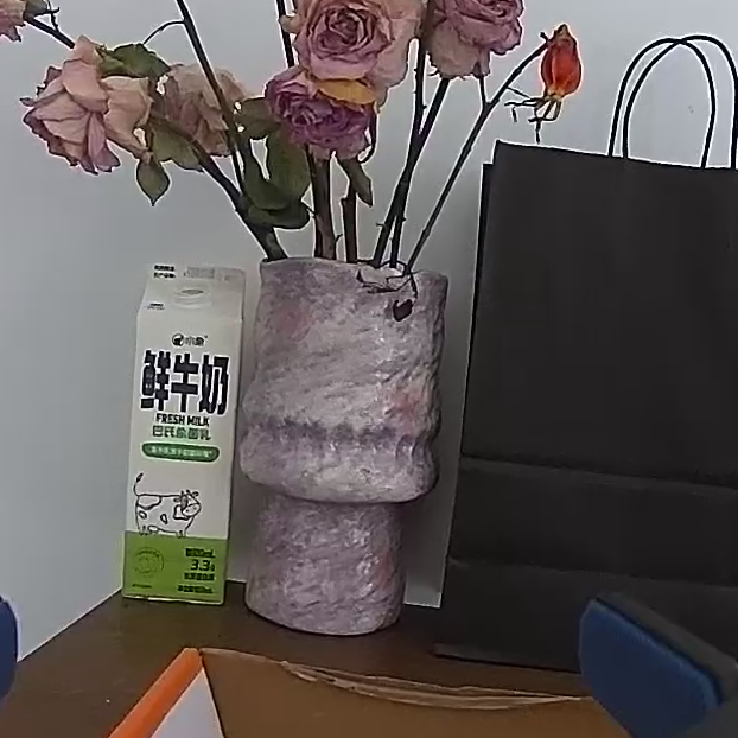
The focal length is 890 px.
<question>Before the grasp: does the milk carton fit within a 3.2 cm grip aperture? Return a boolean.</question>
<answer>False</answer>
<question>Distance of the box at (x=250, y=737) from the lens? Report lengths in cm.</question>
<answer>34.6</answer>
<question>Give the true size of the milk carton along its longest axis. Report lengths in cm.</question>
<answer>23.4</answer>
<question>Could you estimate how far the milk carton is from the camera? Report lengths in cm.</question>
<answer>59.8</answer>
